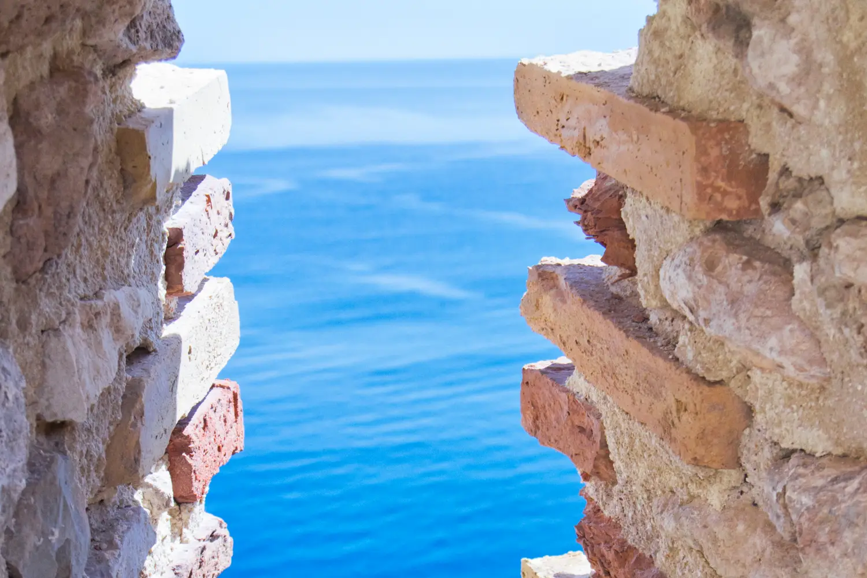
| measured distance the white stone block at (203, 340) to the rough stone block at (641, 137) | 0.53 m |
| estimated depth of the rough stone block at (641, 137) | 1.15 m |
